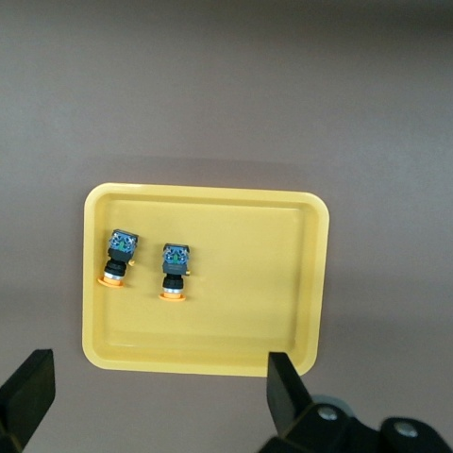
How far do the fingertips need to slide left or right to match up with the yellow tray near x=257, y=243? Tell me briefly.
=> Something like 11.2 centimeters to the right.
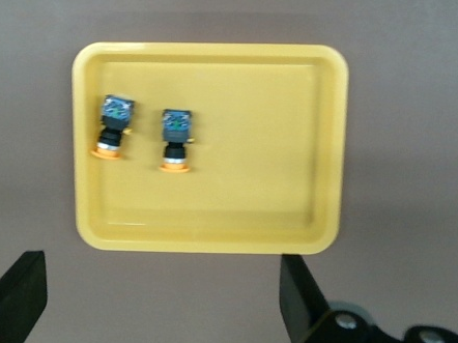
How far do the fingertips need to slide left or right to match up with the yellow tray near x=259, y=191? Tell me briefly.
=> Something like 10.0 centimeters to the right.
